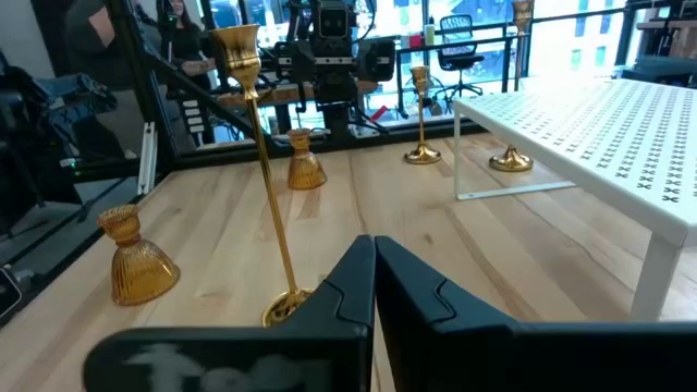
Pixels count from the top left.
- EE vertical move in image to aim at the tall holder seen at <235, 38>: up
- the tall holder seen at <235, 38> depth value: 212 mm
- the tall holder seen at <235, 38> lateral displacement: left 78 mm
